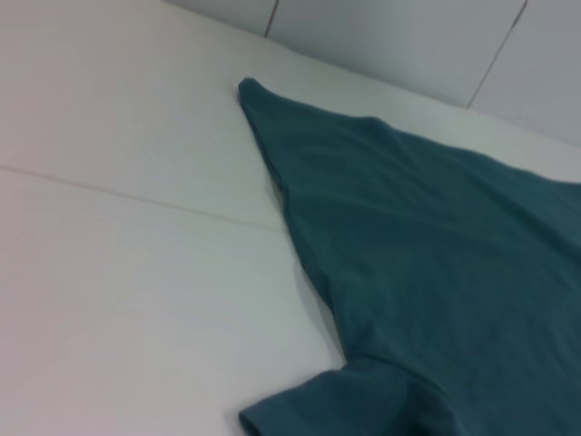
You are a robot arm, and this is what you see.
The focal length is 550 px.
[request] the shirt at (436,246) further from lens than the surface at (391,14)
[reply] No
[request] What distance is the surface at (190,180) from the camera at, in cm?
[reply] Its depth is about 39.7 centimetres.
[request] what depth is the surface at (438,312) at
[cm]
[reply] 36.0 centimetres.
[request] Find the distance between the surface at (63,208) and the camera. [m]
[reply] The surface at (63,208) sits about 0.315 metres away.
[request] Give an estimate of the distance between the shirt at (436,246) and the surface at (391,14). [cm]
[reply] Roughly 58.8 centimetres.
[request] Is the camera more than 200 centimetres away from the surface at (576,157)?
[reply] No
